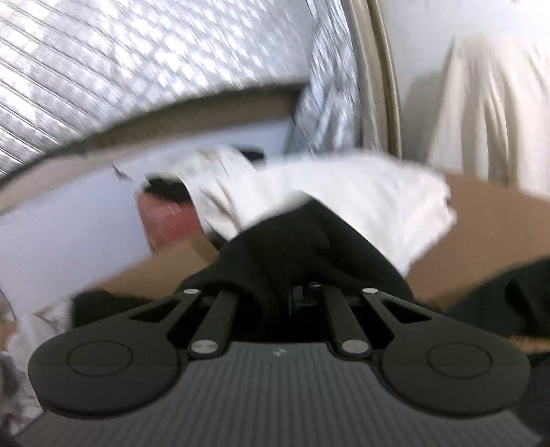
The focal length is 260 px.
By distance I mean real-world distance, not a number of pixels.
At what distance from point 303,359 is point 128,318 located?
2.27 inches

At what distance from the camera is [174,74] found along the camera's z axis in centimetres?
63.2

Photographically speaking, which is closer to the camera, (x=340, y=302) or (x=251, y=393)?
(x=251, y=393)

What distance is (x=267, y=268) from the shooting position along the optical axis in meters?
0.106

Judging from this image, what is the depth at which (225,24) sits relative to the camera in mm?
616

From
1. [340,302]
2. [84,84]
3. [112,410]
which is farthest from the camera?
[84,84]

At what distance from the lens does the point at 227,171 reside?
2.281 feet

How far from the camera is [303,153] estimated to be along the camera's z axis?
1027mm

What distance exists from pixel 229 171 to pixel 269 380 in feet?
2.252

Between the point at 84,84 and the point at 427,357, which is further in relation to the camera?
the point at 84,84

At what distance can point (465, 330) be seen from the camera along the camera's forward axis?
0.061 meters

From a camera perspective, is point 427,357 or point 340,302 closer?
point 427,357

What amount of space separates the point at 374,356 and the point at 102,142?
90.2cm

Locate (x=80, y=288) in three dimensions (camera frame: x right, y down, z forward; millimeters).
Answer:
(-745, 219, 735)

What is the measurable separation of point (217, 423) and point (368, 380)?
37mm

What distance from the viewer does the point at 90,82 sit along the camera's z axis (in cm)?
53.3

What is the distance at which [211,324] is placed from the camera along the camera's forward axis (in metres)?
0.075

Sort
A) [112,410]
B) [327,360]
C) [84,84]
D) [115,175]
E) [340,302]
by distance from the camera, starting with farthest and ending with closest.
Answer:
[115,175]
[84,84]
[340,302]
[327,360]
[112,410]

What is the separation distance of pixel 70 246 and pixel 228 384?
96.0 centimetres

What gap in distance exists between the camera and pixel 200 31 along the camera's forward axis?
1.975ft

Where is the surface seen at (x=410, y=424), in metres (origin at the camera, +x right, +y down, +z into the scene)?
(0.029, 0.043, 0.039)

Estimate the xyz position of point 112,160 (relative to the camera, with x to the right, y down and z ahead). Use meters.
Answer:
(-0.552, -0.232, 0.700)

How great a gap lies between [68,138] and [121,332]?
0.860 m
